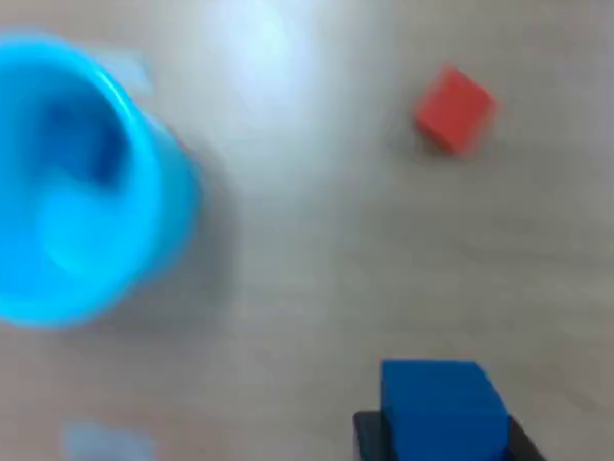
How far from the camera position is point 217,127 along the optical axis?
0.987 ft

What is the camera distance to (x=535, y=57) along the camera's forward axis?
284 millimetres

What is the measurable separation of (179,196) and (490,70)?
0.496ft

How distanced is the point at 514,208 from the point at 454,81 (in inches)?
2.59

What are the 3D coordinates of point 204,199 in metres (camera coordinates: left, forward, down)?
(0.050, 0.302, -0.015)

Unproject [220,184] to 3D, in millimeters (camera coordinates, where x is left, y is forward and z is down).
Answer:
(42, 301, -22)

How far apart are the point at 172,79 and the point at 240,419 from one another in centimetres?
16.7

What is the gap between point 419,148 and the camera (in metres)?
0.290

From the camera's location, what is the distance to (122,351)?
12.08 inches

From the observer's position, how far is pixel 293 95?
297 mm

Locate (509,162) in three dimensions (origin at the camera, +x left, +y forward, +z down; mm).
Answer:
(-93, 286, -31)

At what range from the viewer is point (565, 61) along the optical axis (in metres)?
0.282

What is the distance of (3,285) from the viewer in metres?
0.250

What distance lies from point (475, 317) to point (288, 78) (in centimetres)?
14.2

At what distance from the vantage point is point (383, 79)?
0.292m

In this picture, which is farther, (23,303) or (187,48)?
(187,48)

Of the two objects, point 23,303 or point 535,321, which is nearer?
point 23,303

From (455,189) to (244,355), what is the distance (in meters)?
0.127

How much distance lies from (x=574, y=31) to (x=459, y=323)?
0.141 meters

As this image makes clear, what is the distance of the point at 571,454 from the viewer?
0.282m
